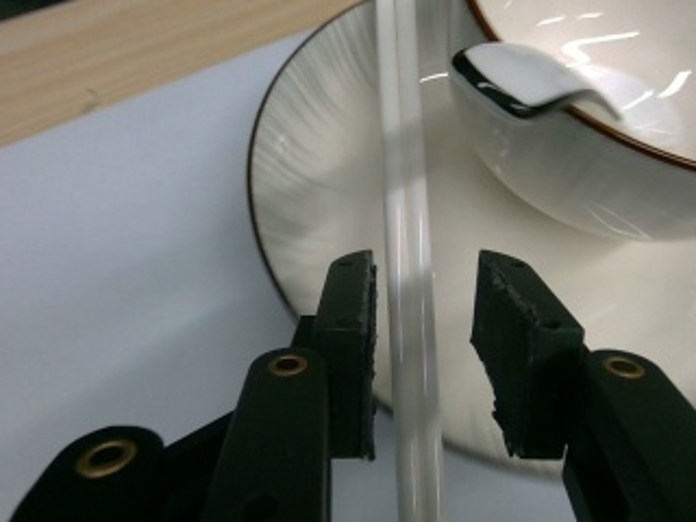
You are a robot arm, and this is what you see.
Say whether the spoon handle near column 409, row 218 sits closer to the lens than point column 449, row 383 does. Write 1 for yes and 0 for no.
1
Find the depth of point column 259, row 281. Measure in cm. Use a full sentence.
From the lens, point column 259, row 281 is about 15.9cm away.
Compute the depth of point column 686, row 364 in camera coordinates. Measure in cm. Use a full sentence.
Relative to the camera, point column 686, row 364 sits at a depth of 13.4cm.
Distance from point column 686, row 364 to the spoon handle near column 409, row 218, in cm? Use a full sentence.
Between the spoon handle near column 409, row 218 and point column 686, row 364, the distance is 9.8cm.
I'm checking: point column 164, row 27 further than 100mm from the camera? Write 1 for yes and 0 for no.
1
